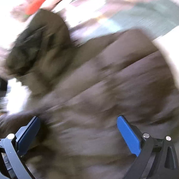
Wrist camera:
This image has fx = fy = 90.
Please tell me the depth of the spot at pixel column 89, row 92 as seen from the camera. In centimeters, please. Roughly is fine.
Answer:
Looks like 21 cm.
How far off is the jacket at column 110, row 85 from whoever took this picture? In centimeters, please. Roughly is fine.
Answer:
That's 19 cm.
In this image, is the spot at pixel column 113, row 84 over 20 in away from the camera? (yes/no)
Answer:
no
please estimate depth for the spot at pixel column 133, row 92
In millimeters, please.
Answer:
Somewhere near 157 mm.
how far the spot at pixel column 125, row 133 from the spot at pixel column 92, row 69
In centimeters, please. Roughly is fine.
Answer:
approx 16 cm
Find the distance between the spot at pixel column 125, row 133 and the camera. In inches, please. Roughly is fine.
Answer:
Around 4 in.
